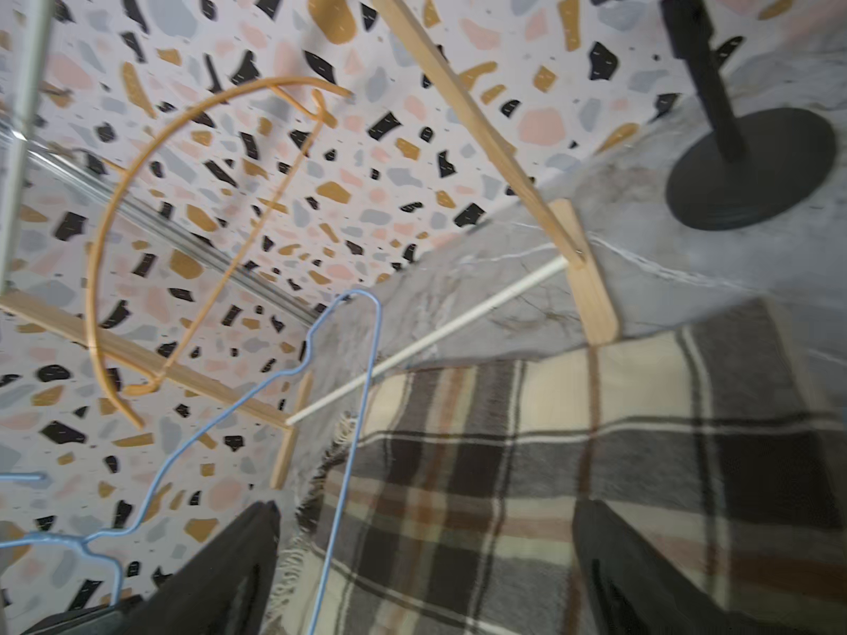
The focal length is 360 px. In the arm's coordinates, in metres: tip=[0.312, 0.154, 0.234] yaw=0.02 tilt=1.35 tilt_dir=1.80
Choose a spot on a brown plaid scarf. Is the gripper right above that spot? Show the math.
Brown plaid scarf: pixel (685, 424)
Spot straight below the gripper: (690, 622)
Offset right in the image ≈ 0.048 m
Offset up in the image ≈ 0.083 m
Image right, in the arm's axes = (cos(yaw), sin(yaw)) = (cos(0.02), sin(0.02)) = (1.000, 0.020)
Image up, in the arm's axes = (-sin(yaw), cos(yaw)) = (-0.020, 1.000)
Move = offset right * image right + offset up * image up = 0.048 * (1.000, 0.020) + 0.083 * (-0.020, 1.000) = (0.046, 0.084) m
New position = tip + move = (0.312, 0.154) + (0.046, 0.084) = (0.358, 0.238) m
Distance to move = sqrt(0.046^2 + 0.084^2) = 0.096 m
Lined up (within 0.02 m)? 0.096 >= 0.02, so no
